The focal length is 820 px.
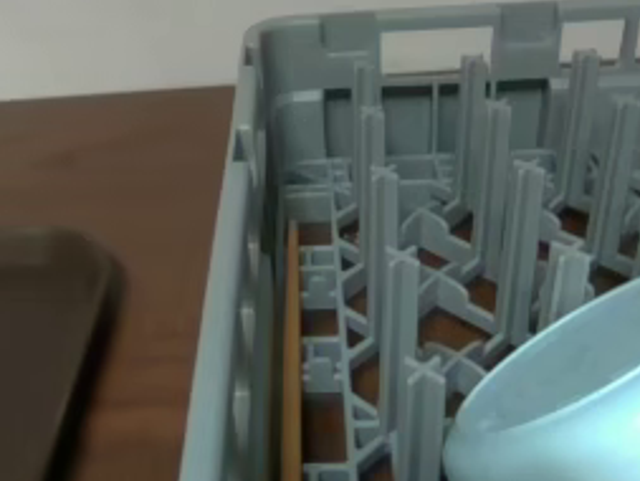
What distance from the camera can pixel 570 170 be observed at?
44.7 centimetres

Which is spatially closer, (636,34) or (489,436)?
(489,436)

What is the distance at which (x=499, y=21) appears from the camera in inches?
17.04

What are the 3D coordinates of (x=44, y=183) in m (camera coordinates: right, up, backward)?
(-0.173, 0.036, -0.500)

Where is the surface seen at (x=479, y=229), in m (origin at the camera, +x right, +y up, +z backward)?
(0.075, 0.006, -0.402)

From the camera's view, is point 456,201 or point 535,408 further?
point 456,201

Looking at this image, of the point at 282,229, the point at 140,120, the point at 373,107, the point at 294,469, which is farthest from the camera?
the point at 140,120

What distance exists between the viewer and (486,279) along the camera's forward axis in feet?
1.298

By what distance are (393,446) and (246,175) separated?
11.1cm

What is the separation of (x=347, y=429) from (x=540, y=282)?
123 millimetres

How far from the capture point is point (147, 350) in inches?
14.53

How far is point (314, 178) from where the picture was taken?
1.501 ft

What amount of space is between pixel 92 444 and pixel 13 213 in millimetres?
199

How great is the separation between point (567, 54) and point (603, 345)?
29.5 centimetres

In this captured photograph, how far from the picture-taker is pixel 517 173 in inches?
12.41

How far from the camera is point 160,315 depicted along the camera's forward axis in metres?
0.389

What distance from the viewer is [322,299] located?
1.235 ft

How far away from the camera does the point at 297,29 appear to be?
435 millimetres

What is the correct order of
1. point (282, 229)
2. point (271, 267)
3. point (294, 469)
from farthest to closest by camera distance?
point (282, 229) > point (271, 267) > point (294, 469)

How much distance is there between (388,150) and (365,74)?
1.92 inches

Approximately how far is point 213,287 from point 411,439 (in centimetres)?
7.0

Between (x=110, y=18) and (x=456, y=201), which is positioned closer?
(x=456, y=201)

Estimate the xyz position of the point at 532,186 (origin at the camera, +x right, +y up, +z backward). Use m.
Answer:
(0.079, 0.021, -0.315)
